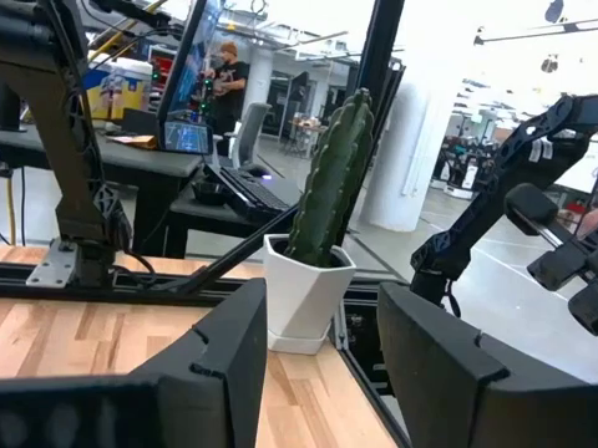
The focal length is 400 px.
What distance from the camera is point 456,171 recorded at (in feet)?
16.45

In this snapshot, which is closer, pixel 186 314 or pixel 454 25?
pixel 186 314

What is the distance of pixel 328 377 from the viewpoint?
1.771 ft

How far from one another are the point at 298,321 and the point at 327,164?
0.715 ft

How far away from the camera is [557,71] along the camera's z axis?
455.7 centimetres

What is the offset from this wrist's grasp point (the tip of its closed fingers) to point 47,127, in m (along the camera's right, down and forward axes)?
(-0.277, -0.124, 0.315)

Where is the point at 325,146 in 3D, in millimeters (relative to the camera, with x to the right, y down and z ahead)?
(34, -99, 514)

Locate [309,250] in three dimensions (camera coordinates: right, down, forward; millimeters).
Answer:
(14, 37, 565)

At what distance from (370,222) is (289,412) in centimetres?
395.6

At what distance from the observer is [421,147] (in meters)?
4.07

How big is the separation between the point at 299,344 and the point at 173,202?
0.52 metres

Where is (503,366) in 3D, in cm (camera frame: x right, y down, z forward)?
(3.2, 2.2, 6.3)

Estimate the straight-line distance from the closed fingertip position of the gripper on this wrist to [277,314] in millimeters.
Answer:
470

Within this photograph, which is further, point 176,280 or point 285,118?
point 285,118

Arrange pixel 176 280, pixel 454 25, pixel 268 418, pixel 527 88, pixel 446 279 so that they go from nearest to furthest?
pixel 268 418 < pixel 176 280 < pixel 446 279 < pixel 454 25 < pixel 527 88

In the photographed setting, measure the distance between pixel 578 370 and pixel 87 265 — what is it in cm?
293.4

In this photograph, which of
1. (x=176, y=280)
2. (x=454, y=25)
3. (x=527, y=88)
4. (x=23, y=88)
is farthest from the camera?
(x=527, y=88)

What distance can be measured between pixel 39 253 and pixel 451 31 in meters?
4.16

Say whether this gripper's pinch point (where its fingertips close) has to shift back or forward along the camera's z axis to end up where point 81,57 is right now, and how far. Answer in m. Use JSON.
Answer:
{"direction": "forward", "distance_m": 0.284}

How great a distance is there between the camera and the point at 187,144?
1.12 metres

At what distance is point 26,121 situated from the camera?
3.179 feet

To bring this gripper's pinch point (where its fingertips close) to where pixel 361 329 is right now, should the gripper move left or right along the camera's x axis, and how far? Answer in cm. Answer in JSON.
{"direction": "right", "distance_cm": 10.6}

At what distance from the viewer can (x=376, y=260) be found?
339.6cm

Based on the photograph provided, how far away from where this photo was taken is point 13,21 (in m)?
0.34

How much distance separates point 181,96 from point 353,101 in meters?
0.65

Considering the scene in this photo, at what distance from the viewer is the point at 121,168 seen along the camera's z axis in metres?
0.88

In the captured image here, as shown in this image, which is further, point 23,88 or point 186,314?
point 186,314
